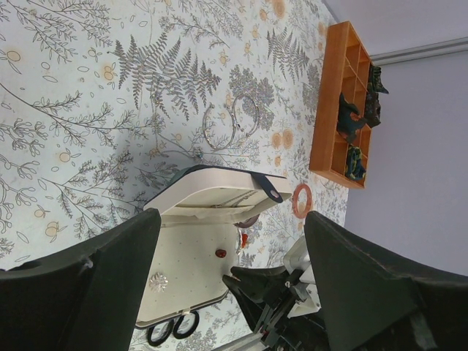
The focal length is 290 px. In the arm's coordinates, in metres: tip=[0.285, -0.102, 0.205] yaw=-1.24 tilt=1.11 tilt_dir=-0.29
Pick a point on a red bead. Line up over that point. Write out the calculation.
Red bead: pixel (221, 254)
Going straight down, the gripper lands at: (78, 190)
Offset right in the picture ≈ 0.164 m
Offset up in the picture ≈ -0.094 m
Picture right, in the arm's axes = (cos(yaw), sin(yaw)) = (cos(-1.24), sin(-1.24)) = (0.325, -0.946)
Picture up, in the arm's axes = (-sin(yaw), cos(yaw)) = (0.946, 0.325)
Move = offset right * picture right + offset up * picture up = 0.164 * (0.325, -0.946) + (-0.094) * (0.946, 0.325) = (-0.036, -0.186) m
New position = tip + move = (0.285, -0.102) + (-0.036, -0.186) = (0.249, -0.288) m
Distance to move = sqrt((-0.036)^2 + (-0.186)^2) = 0.189 m
Lined up to begin with (within 0.02 m)? 0.189 >= 0.02, so no
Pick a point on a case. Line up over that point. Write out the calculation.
Case: pixel (200, 206)
Going straight down, the gripper lands at: (78, 190)
Offset right in the picture ≈ 0.114 m
Offset up in the picture ≈ -0.023 m
Picture right, in the arm's axes = (cos(yaw), sin(yaw)) = (cos(-1.24), sin(-1.24)) = (0.325, -0.946)
Picture up, in the arm's axes = (-sin(yaw), cos(yaw)) = (0.946, 0.325)
Move = offset right * picture right + offset up * picture up = 0.114 * (0.325, -0.946) + (-0.023) * (0.946, 0.325) = (0.015, -0.115) m
New position = tip + move = (0.285, -0.102) + (0.015, -0.115) = (0.300, -0.217) m
Distance to move = sqrt(0.015^2 + (-0.115)^2) = 0.116 m
Lined up to begin with (within 0.02 m)? 0.116 >= 0.02, so no
